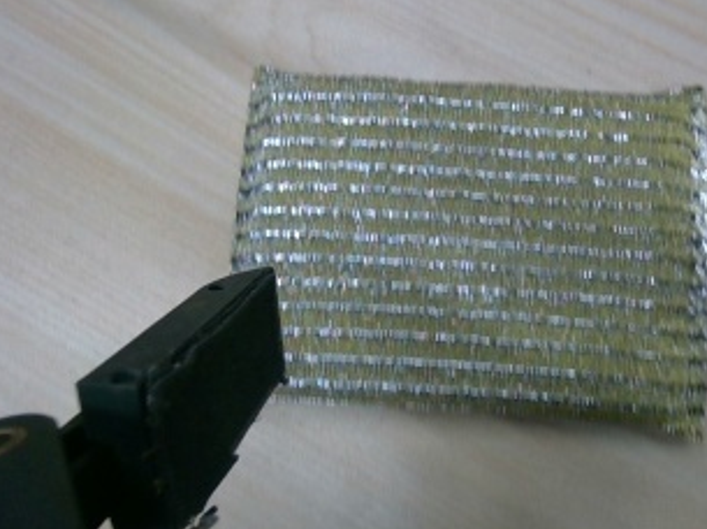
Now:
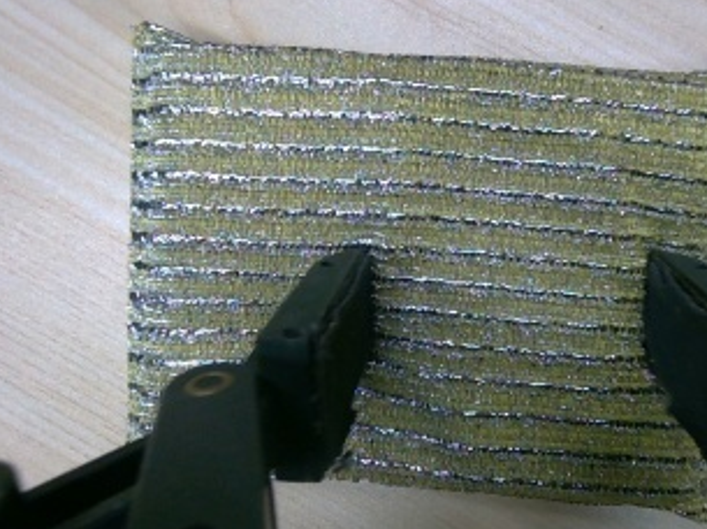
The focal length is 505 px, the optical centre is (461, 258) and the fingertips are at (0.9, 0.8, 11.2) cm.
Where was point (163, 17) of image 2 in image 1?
[263, 61]
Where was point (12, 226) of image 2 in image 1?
[129, 212]
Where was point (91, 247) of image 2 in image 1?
[190, 227]
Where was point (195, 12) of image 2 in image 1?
[285, 57]
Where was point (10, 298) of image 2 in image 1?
[120, 269]
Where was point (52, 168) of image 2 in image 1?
[164, 168]
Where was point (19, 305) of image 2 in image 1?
[127, 274]
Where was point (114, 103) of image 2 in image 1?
[219, 121]
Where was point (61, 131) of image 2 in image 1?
[175, 140]
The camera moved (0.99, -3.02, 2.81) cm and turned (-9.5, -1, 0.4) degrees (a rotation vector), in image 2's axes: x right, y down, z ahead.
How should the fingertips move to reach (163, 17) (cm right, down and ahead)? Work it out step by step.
Same point in image 1: (263, 61)
Lens distortion: small
Without the rotation = (263, 61) rotated by (9.5, 1, -0.4) degrees = (255, -40)
Disparity in x = 255 − 163 = 92 px
Pixels from centre = 255 − 461 = -206 px
Depth = (focal length × move right − pixels from centre × move ahead) ÷ disparity = (505 × 0.99 − (-206) × 2.81) ÷ 92 = (499.95 − (-578.86)) ÷ 92 = 1078.81 ÷ 92 = 11.7 cm
Right of the camera ≈ -7.0 cm
Down from the camera ≈ -5.7 cm
From the fingertips = (right, down, depth) − fingertips = (-7.0, -5.7, 11.7) − (0.9, 0.8, 11.2) = (-7.9, -6.5, 0.5) cm
Between the fingers? no
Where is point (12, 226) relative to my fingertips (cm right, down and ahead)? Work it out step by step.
Same point in image 1: (129, 212)
Lens distortion: small
Without the rotation = (129, 212) rotated by (9.5, 1, -0.4) degrees = (132, 129)
Disparity in x = 132 − 12 = 120 px
Pixels from centre = 132 − 461 = -329 px
Depth = (focal length × move right − pixels from centre × move ahead) ÷ disparity = (505 × 0.99 − (-329) × 2.81) ÷ 120 = (499.95 − (-924.49)) ÷ 120 = 1424.44 ÷ 120 = 11.9 cm
Right of the camera = (x − centre x) × depth ÷ focal length = (12 − 461) × 11.9 ÷ 505 = -10.6 cm
Down from the camera = (y − centre y) × depth ÷ focal length = (226 − 258) × 11.9 ÷ 505 = -0.8 cm
From the fingertips = (right, down, depth) − fingertips = (-10.6, -0.8, 11.9) − (0.9, 0.8, 11.2) = (-11.5, -1.6, 0.7) cm
Between the fingers? no
